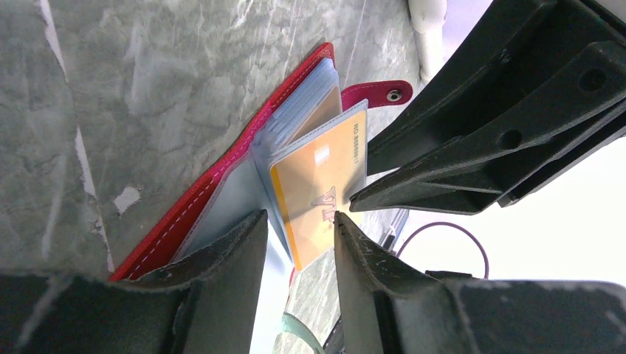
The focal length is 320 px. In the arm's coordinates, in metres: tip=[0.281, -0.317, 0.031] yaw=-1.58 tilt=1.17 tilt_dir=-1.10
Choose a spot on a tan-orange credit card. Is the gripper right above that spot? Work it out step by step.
Tan-orange credit card: pixel (318, 175)
Spot straight below the gripper: (294, 214)
Error right in the picture ≈ 0.010 m
Error up in the picture ≈ 0.018 m
Picture right, in the arm's axes = (cos(yaw), sin(yaw)) = (cos(-1.58), sin(-1.58)) = (-0.009, -1.000)
Picture up, in the arm's axes = (-sin(yaw), cos(yaw)) = (1.000, -0.009)
Move = error right · picture right + error up · picture up = 0.010 · (-0.009, -1.000) + 0.018 · (1.000, -0.009) = (0.018, -0.010) m
Goal = tip + move = (0.281, -0.317) + (0.018, -0.010) = (0.299, -0.327) m
Length of the move = √(0.018² + (-0.010)²) = 0.021 m
Lined up (within 0.02 m)? 0.021 ≥ 0.02, so no
